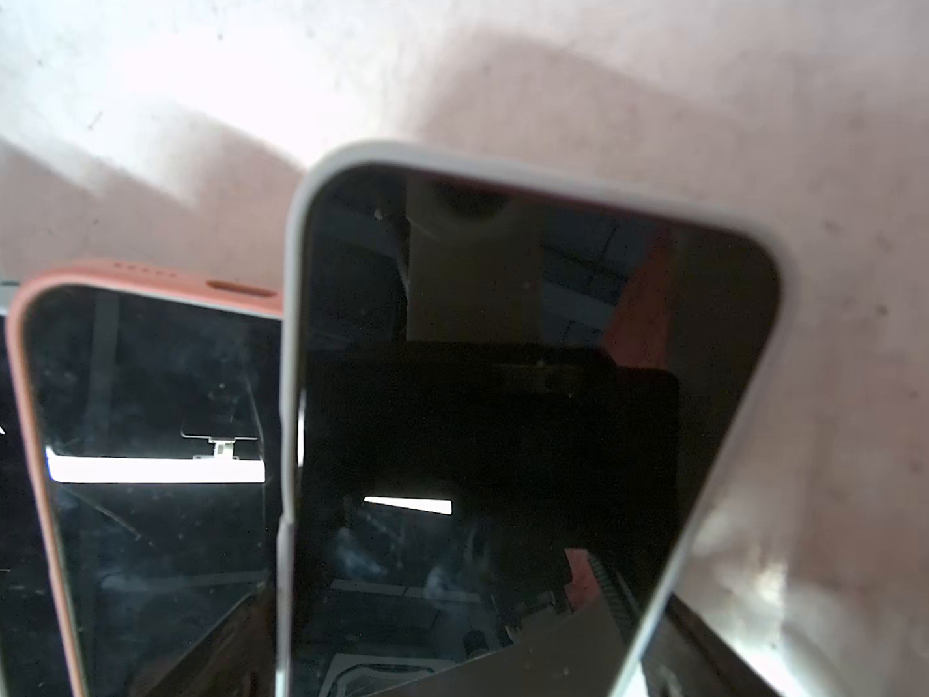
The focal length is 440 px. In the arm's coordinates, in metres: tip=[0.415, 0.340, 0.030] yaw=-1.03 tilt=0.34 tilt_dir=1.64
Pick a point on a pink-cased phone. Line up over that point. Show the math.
Pink-cased phone: pixel (101, 273)
Going straight down, the gripper lands at: (471, 576)
Offset right in the picture ≈ -0.062 m
Offset up in the picture ≈ 0.070 m
Picture right, in the arm's axes = (cos(yaw), sin(yaw)) = (cos(-1.03), sin(-1.03)) = (0.515, -0.857)
Picture up, in the arm's axes = (-sin(yaw), cos(yaw)) = (0.857, 0.515)
Move = offset right · picture right + offset up · picture up = -0.062 · (0.515, -0.857) + 0.070 · (0.857, 0.515) = (0.028, 0.089) m
Target = tip + move = (0.415, 0.340) + (0.028, 0.089) = (0.443, 0.429) m
Distance to move = √(0.028² + 0.089²) = 0.093 m
Lined up before the move (within 0.02 m)? 0.093 ≥ 0.02, so no
